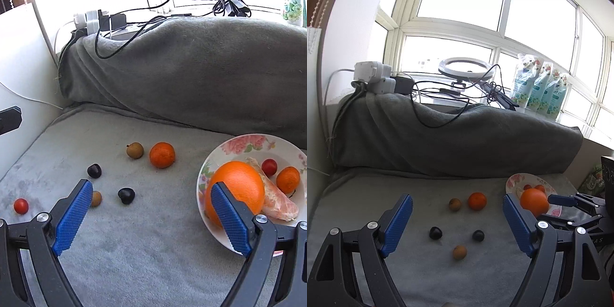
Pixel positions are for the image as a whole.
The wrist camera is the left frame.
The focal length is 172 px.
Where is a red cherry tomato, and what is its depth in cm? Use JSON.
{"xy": [21, 206], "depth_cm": 23.7}
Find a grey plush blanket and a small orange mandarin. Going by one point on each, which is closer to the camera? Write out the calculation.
Grey plush blanket: pixel (149, 252), depth ≈ 17.3 cm
Small orange mandarin: pixel (162, 154), depth ≈ 25.2 cm
Compare the depths: 17.3 < 25.2
Closer: grey plush blanket
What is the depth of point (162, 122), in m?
0.351
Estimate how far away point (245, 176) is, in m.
0.142
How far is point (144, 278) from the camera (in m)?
0.147
